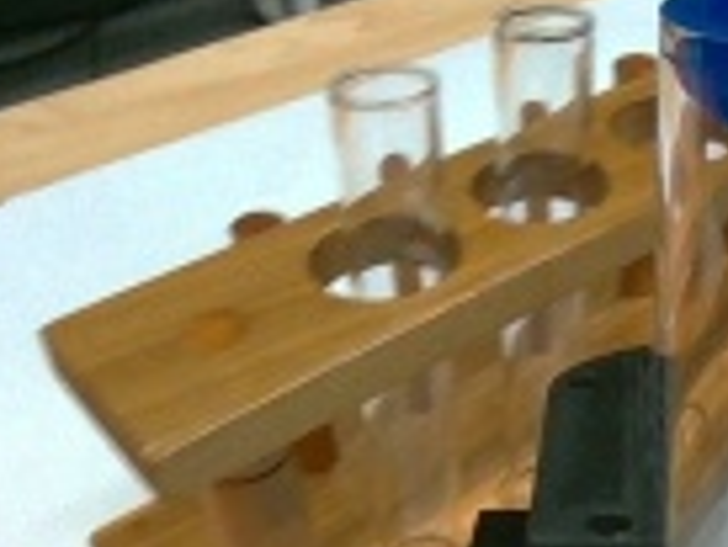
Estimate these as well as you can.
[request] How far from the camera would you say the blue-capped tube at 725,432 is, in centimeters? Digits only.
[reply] 7.1
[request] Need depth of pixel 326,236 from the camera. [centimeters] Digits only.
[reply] 18.1
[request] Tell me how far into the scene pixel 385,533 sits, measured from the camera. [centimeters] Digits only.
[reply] 21.4
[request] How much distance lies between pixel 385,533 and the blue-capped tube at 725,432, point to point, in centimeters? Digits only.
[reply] 14.9
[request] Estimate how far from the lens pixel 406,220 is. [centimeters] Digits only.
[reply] 17.7
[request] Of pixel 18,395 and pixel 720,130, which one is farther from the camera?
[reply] pixel 18,395
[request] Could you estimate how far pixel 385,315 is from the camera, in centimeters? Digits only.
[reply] 16.5
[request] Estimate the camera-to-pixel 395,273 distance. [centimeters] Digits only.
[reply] 17.5
